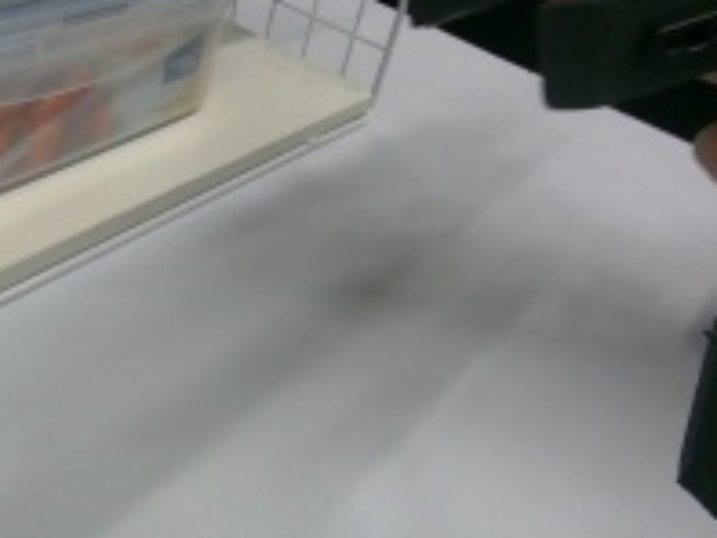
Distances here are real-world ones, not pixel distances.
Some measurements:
How far is the point at (x=551, y=223) from the point at (x=5, y=136)? Reply in plain English.
As the crow flies, the point at (x=551, y=223) to the point at (x=5, y=136) is 9.9 inches.

Looking at this photo, what's the depth of the point at (x=325, y=267)? Reply in plain English.
The camera is separated from the point at (x=325, y=267) by 12.3 inches.

depth of the point at (x=551, y=223)
Reply in plain English.
From the lens, the point at (x=551, y=223) is about 15.5 inches away.

Identify the one closer to the camera: the point at (x=5, y=136) or the point at (x=460, y=81). Reply in plain English.
From the camera's viewpoint, the closer of the point at (x=5, y=136) and the point at (x=460, y=81) is the point at (x=5, y=136).

